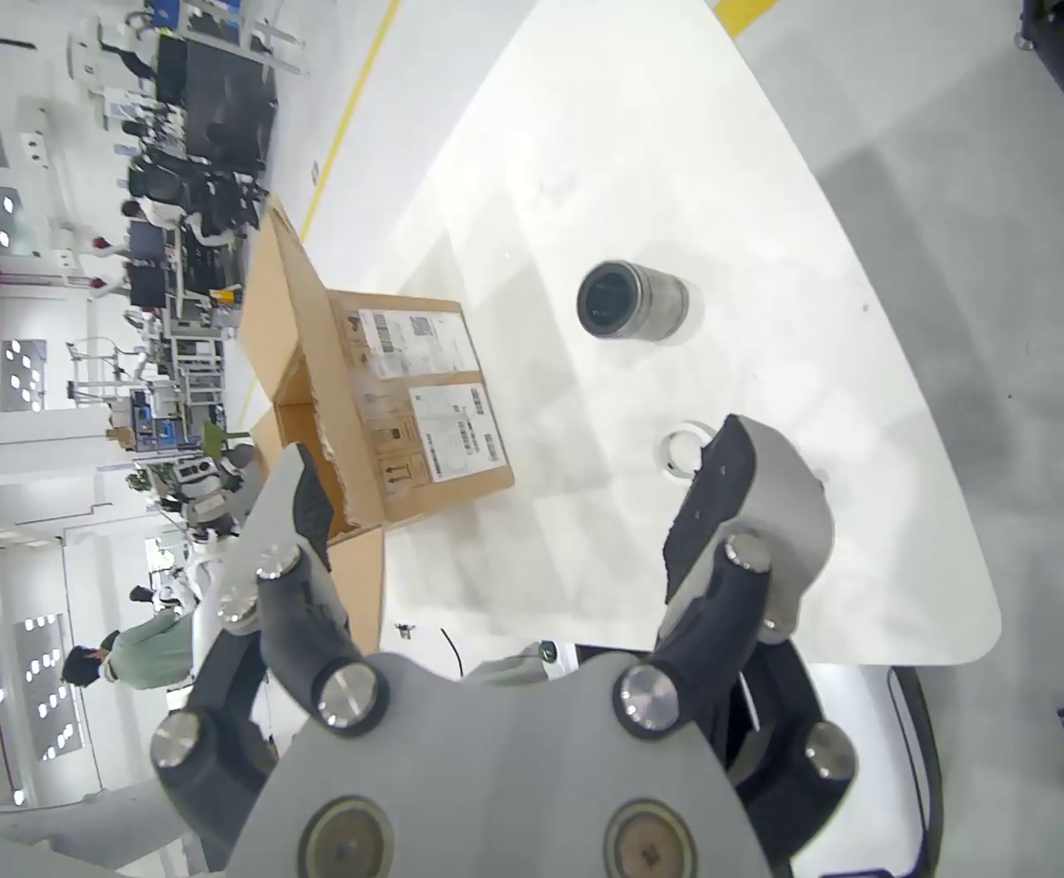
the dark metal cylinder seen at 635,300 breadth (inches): 1.8
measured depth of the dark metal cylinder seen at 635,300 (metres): 0.246
